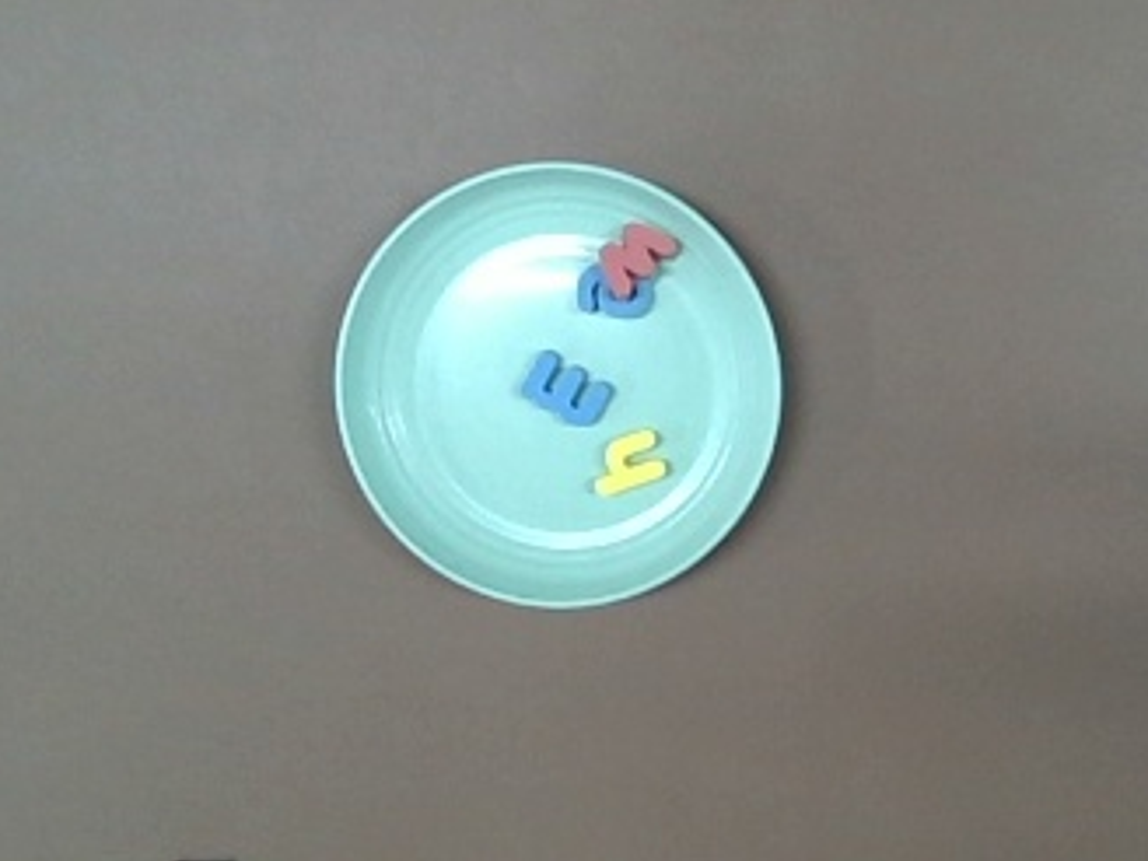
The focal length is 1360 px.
The z-distance from the camera to the green plate is 630 mm.
The green plate has a width of 199 mm.
